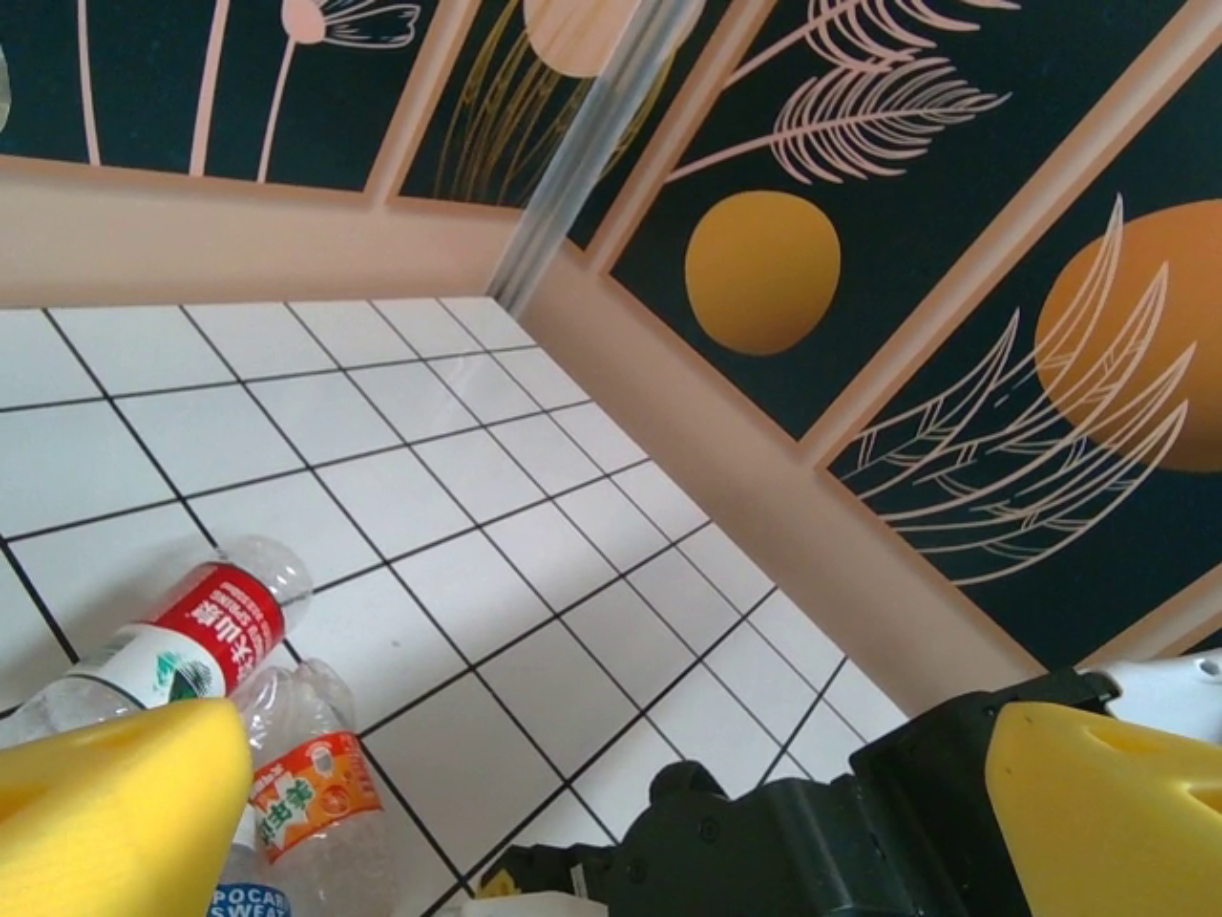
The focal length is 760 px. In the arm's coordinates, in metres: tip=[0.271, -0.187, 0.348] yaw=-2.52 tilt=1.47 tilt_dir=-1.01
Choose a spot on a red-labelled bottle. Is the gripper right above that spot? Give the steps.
Red-labelled bottle: at (203, 640)
Going straight down, the gripper lands: below the image
Gap right in the image ≈ -0.075 m
Gap up in the image ≈ 0.200 m
Image right, in the arm's axes = (cos(yaw), sin(yaw)) = (cos(-2.52), sin(-2.52)) = (-0.813, -0.582)
Image up, in the arm's axes = (-sin(yaw), cos(yaw)) = (0.582, -0.813)
Move = gap right × image right + gap up × image up = -0.075 × (-0.813, -0.582) + 0.200 × (0.582, -0.813) = (0.177, -0.119) m
Target = tip + move = (0.271, -0.187) + (0.177, -0.119) = (0.448, -0.306) m
Length of the move = √(0.177² + (-0.119)²) = 0.213 m
Lined up (within 0.02 m)? 0.213 ≥ 0.02, so no
